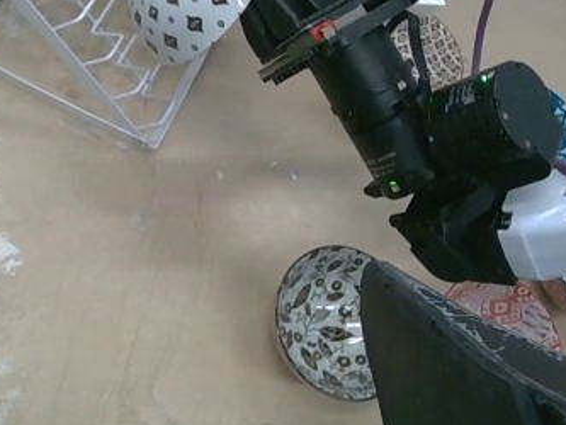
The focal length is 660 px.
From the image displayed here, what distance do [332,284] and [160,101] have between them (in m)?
0.218

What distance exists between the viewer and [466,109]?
1.302 feet

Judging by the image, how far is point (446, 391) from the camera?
0.330 ft

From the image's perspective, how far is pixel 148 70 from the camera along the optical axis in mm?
585

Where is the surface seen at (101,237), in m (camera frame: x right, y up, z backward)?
(-0.145, -0.020, -0.516)

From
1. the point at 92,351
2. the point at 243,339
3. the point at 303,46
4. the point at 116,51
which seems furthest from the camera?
the point at 116,51

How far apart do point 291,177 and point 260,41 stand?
0.198 metres

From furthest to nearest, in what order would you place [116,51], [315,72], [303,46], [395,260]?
[395,260] → [116,51] → [315,72] → [303,46]

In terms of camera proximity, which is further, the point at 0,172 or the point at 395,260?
the point at 395,260

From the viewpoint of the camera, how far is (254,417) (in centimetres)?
51.9

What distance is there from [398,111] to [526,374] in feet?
1.161

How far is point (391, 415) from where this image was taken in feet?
0.423

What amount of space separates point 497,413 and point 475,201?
14.50 inches

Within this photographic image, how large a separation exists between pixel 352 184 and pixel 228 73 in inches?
6.16

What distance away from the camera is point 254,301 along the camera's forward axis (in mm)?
551

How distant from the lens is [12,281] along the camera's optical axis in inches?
18.74

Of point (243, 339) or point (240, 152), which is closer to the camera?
point (243, 339)

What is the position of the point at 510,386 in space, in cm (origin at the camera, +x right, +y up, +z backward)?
(2.7, -2.0, -8.4)

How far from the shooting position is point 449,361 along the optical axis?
9.8 cm

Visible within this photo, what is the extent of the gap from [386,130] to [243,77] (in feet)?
0.762

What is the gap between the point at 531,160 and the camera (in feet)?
1.304

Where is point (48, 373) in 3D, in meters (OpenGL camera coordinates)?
(-0.169, -0.116, -0.466)
